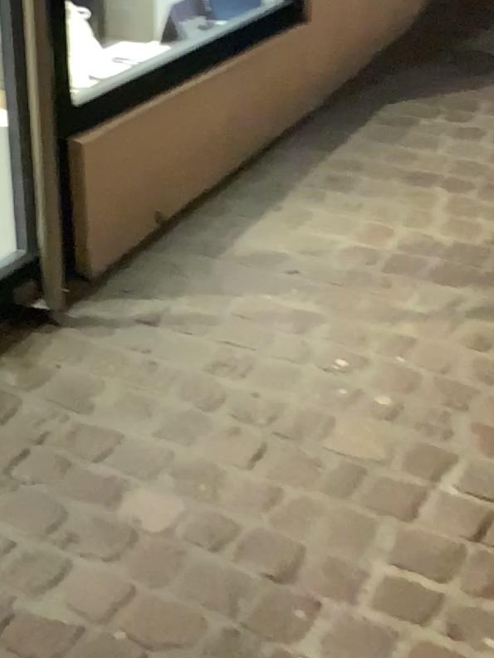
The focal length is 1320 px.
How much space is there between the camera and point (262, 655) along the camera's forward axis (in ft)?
6.01

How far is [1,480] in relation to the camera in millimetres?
2135

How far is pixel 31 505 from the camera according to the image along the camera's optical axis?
2.08 m

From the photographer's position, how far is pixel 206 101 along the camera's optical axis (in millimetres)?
3130

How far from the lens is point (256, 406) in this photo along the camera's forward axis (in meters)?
2.36

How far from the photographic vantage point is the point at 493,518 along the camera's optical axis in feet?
6.85

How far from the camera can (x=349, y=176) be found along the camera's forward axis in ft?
10.7

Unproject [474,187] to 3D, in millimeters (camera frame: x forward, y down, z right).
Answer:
(3172, -338, 547)

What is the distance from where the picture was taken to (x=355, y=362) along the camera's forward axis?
2.49 metres

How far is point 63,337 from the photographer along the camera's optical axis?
255cm
